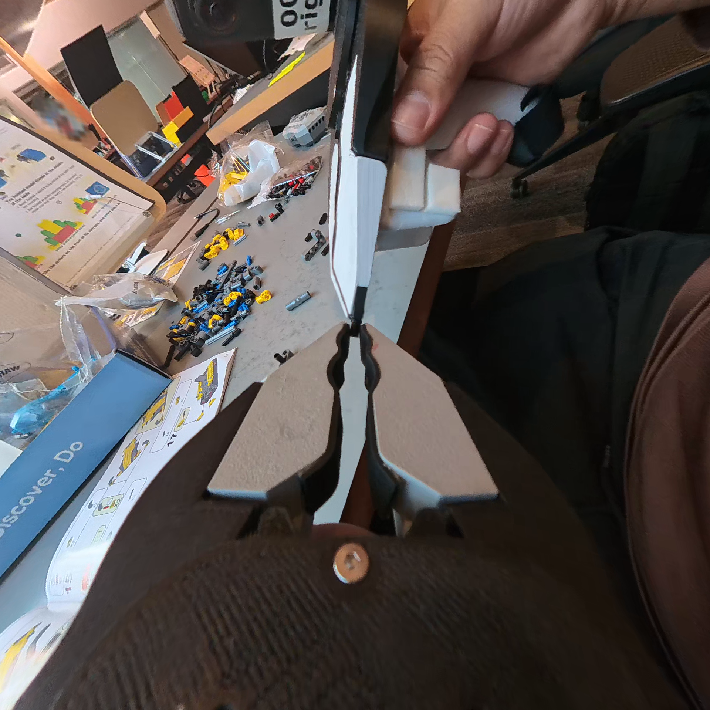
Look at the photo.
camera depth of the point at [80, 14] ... 181 inches.
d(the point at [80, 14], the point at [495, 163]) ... 317 inches.
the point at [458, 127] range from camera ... 6 inches.
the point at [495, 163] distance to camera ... 7 inches.
